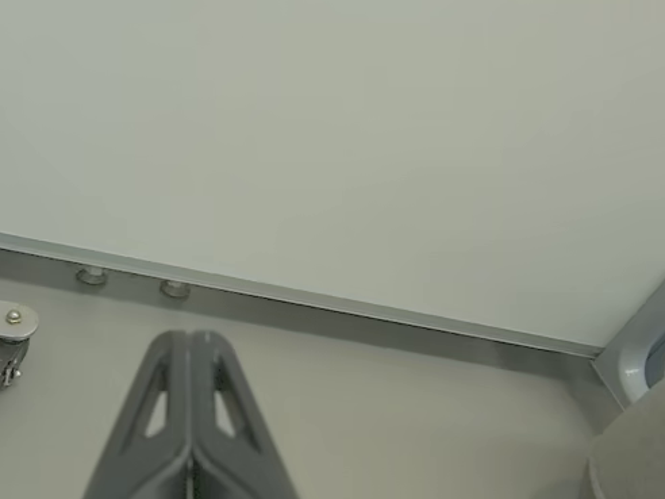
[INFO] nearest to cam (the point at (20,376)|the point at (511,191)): The point at (20,376).
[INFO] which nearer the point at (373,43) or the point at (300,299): The point at (373,43).
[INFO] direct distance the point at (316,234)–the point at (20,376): 351mm.
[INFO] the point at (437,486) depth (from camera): 727mm.
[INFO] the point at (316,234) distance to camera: 736mm.
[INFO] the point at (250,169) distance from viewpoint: 672mm.
